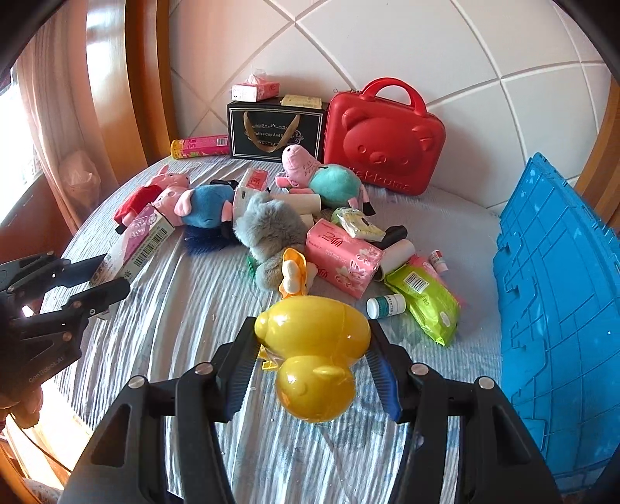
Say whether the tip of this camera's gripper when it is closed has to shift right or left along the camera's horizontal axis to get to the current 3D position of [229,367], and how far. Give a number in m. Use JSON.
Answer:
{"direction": "left", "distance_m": 0.032}

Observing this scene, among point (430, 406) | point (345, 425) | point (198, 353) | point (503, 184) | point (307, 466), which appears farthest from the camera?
point (503, 184)

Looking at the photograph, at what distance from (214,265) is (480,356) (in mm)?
535

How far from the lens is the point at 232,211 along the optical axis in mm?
416

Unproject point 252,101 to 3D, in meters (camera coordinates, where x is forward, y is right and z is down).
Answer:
(0.519, -0.153, -0.431)

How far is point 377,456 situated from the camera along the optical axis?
0.794 ft

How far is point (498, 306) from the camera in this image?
1.353 feet

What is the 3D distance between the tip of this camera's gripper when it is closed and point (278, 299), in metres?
0.27

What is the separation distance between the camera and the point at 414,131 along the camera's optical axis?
1.495ft

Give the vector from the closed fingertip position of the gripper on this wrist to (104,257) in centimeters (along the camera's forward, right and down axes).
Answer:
(1.5, -17.2, -4.1)

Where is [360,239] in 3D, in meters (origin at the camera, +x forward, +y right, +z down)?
(0.367, 0.079, -0.037)

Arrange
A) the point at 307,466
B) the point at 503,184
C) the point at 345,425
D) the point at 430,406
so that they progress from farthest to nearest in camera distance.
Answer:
the point at 503,184 → the point at 345,425 → the point at 307,466 → the point at 430,406

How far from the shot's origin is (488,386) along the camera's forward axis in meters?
0.06

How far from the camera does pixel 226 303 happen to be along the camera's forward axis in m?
0.38

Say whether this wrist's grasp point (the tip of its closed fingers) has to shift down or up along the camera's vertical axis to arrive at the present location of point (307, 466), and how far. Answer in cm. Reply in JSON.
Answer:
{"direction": "down", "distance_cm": 23.3}

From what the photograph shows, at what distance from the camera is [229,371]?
80 mm

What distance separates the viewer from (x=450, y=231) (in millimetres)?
550

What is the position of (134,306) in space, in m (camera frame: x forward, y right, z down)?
(0.345, -0.319, 0.079)

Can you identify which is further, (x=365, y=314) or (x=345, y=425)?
(x=365, y=314)

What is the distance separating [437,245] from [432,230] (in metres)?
0.06

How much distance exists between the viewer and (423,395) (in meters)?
0.06

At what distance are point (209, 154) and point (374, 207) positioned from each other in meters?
0.54

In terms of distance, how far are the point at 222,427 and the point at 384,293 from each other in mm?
346

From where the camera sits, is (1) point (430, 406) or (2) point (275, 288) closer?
(1) point (430, 406)

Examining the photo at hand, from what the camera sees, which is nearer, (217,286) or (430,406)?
(430,406)

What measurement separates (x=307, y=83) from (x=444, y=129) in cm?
41.0

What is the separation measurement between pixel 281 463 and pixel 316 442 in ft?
0.19
